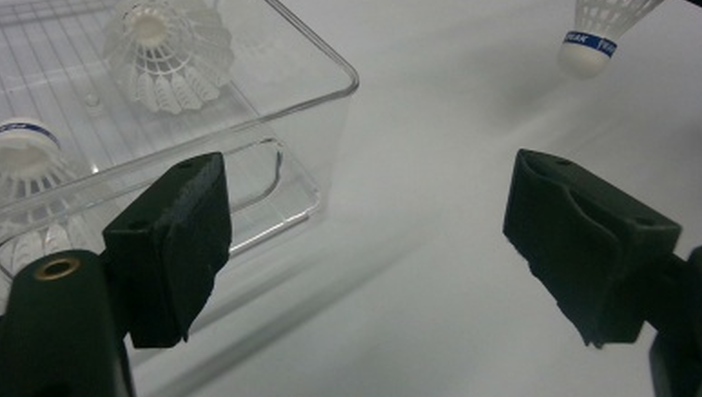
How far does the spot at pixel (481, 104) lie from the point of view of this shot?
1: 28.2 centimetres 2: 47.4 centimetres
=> 1
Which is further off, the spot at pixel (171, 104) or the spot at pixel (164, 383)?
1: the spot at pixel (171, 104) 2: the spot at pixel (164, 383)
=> 1
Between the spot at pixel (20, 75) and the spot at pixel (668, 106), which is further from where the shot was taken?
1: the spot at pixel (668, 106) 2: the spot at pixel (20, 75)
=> 1
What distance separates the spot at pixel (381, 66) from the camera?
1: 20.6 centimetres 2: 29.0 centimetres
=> 2
